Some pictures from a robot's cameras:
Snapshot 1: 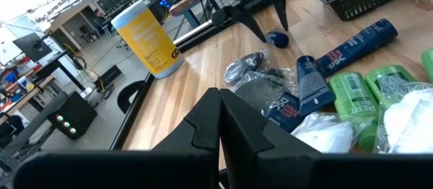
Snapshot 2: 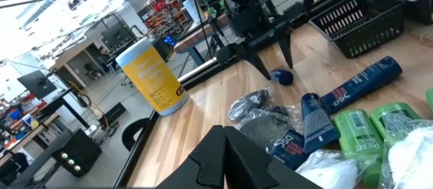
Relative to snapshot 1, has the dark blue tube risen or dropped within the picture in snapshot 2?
dropped

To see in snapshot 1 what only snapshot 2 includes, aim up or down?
up

